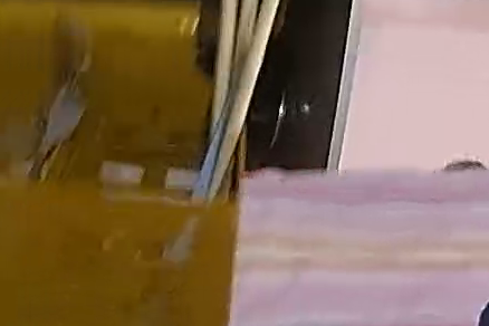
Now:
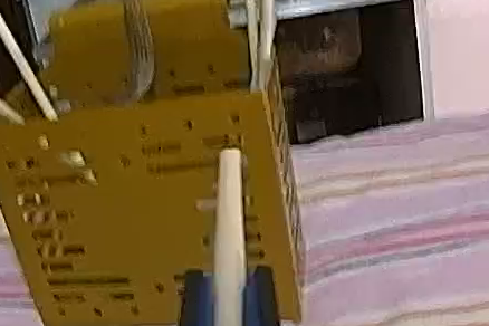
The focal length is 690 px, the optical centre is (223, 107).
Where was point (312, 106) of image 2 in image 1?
hidden
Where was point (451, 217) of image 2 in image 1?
[397, 325]
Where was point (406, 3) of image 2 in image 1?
out of view
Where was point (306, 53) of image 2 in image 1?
hidden
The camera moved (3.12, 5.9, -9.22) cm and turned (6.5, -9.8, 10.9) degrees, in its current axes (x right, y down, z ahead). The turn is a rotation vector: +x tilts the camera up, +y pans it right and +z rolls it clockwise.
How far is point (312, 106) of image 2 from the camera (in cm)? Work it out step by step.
Match in image 1: hidden, so can't triangulate
Depth ≈ 147.0 cm
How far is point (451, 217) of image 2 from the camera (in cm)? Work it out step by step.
Match in image 1: (397, 325)
Lens distortion: too large to triangulate
Depth ≈ 39.2 cm
